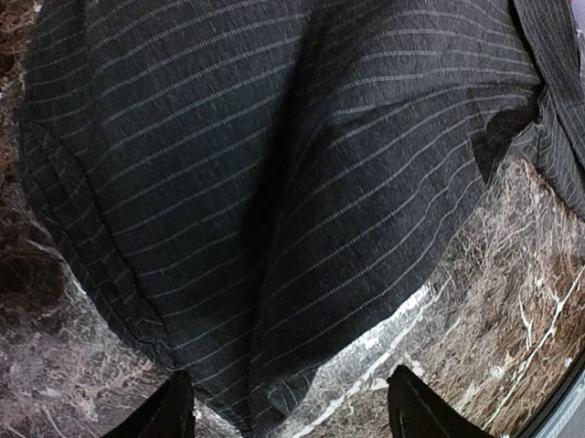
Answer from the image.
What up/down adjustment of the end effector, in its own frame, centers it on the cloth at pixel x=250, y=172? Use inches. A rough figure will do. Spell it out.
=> two inches up
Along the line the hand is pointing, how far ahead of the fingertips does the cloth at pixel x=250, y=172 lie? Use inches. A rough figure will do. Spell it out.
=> three inches
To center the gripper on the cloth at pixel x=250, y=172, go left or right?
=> left
